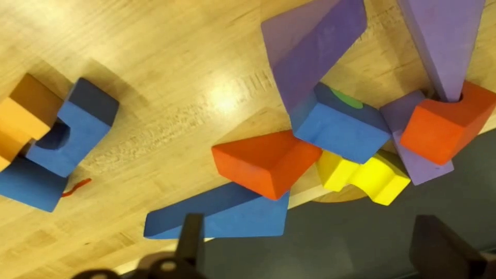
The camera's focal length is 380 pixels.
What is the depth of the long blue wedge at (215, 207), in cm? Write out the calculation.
Physical size ≈ 5.3 cm
Opposite edges: (215, 188), (217, 238)
Apparent size = sqrt((217 - 215)^2 + (238 - 188)^2) = 50 px
Depth = focal length * physical size / apparent size = 380 * 5.3 / 50 = 40.3 cm
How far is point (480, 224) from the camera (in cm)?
202.0
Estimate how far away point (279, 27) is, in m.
0.267
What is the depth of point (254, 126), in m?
0.352
